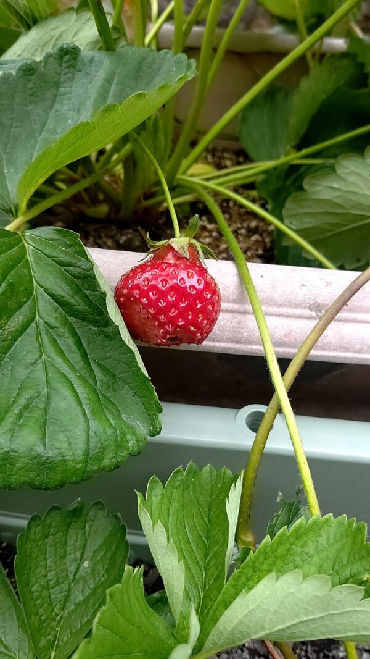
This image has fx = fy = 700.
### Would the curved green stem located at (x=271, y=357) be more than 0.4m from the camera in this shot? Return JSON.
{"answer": false}

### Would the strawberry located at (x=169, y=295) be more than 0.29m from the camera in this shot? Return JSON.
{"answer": false}

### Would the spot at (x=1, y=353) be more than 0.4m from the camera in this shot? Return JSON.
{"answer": false}

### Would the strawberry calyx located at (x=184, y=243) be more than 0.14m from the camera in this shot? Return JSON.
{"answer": true}

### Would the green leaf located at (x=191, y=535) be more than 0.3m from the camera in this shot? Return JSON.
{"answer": false}

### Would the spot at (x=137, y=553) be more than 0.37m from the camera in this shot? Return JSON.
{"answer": false}

